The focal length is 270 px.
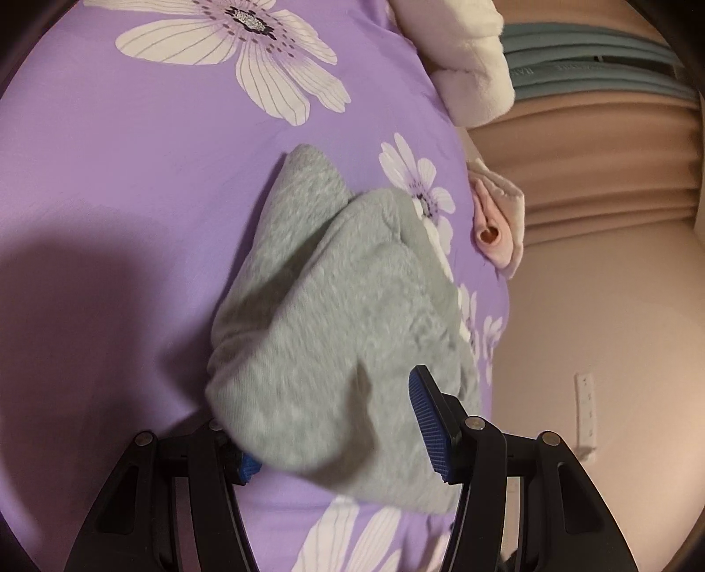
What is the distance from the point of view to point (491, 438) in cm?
6.7

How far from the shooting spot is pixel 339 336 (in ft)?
0.401

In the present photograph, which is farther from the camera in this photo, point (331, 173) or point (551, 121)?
point (551, 121)

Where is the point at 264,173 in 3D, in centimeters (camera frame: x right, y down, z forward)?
(-4.3, -6.3, 11.9)

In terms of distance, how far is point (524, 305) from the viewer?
49.23 inches

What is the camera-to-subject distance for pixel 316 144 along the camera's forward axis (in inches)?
6.47

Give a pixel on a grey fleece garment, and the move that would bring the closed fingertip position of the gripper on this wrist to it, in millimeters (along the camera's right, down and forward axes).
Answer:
(326, 317), offset (-11, -28, -15)

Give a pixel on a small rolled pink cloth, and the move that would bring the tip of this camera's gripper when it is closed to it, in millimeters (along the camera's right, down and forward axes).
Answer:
[495,224], offset (317, -205, 392)

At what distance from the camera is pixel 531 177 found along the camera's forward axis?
1080 millimetres

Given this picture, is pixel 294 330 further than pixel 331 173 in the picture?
No

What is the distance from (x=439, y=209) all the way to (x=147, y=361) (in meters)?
0.460

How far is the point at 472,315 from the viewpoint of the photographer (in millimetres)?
546

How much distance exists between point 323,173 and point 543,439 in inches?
5.92

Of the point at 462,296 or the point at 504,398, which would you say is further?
the point at 504,398

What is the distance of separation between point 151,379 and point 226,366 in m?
0.026

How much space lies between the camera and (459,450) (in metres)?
0.069

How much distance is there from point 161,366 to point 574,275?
170.2cm

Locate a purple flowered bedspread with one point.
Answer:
(131, 175)

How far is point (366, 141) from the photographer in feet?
0.796

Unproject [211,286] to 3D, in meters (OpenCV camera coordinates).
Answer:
(-0.051, -0.006, 0.089)
